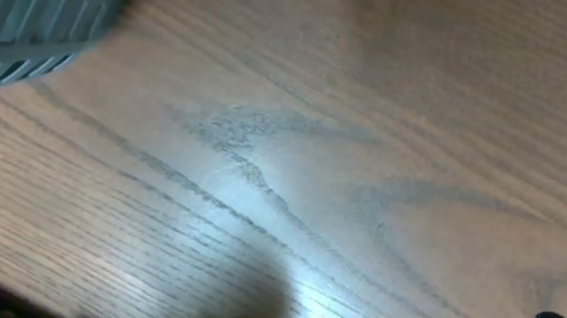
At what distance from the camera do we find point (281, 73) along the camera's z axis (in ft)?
0.990

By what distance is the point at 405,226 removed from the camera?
1.017ft

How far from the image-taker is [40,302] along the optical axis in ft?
1.130

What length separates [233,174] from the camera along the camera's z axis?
0.315 meters

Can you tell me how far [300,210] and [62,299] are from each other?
17.3 cm

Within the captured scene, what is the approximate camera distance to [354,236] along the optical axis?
314mm

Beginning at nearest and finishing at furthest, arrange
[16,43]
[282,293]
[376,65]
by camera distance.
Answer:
[16,43], [376,65], [282,293]

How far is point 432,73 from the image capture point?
0.293 meters

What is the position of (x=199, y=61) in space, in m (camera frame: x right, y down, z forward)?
(-0.050, -0.058, 0.305)

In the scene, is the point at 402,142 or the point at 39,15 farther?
the point at 402,142

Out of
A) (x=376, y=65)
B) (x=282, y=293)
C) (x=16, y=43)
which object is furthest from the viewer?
(x=282, y=293)

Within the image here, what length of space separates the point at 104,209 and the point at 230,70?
0.121 meters

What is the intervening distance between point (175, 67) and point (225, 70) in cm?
3.0

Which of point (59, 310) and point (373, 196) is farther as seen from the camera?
point (59, 310)

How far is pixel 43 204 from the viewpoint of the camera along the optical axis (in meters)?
0.331

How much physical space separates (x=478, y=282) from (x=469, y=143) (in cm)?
8.4

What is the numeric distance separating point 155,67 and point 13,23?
0.113m

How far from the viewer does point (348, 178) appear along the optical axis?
12.14 inches

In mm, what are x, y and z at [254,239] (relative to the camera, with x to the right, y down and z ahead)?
(-18, 50, 321)

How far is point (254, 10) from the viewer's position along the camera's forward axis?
297mm

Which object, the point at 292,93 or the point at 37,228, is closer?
the point at 292,93

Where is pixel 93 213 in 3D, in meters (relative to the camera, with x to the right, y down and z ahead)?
(-0.123, 0.035, 0.329)

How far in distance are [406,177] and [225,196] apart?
10.9 cm
